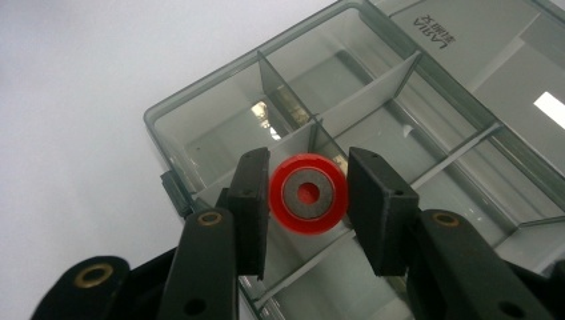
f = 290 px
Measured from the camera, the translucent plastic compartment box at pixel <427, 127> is 168mm away.
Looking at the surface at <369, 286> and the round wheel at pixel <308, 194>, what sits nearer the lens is the round wheel at pixel <308, 194>.
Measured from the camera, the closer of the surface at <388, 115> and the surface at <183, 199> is the surface at <183, 199>.
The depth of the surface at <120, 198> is 162mm.
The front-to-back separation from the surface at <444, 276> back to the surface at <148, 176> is 114mm.
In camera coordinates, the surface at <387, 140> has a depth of 167mm.
